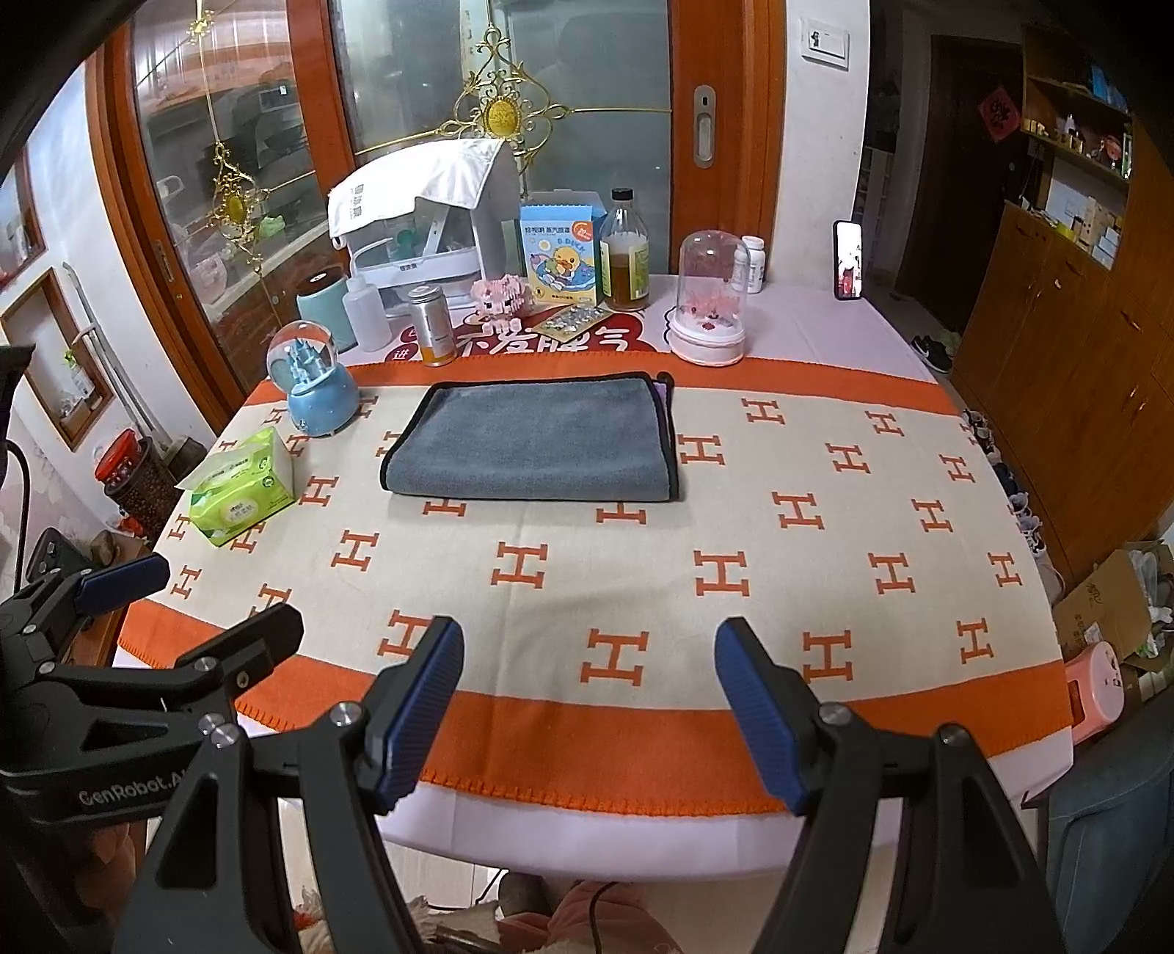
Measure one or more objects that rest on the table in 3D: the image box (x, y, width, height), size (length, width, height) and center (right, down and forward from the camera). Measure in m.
gray folded towel: [381, 373, 298, 129]; [0.293, 0.178, 0.030]; [-0.057, -0.047, 0.476] m

